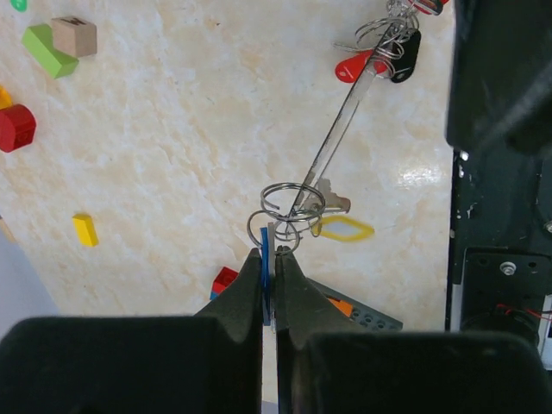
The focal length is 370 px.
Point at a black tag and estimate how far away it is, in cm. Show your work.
Pixel: (404, 64)
Endpoints: (399, 81), (410, 38)
Apparent span = sqrt((410 - 399)**2 + (81 - 38)**2) = 44 px
Actual span ~ 3.4 cm
Depth = focal length * actual span / apparent span = 370 * 3.4 / 44 = 28.6 cm
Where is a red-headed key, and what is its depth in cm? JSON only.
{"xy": [348, 69], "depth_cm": 31.3}
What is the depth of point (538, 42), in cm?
5.9
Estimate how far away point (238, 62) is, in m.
0.352
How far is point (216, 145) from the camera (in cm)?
40.9
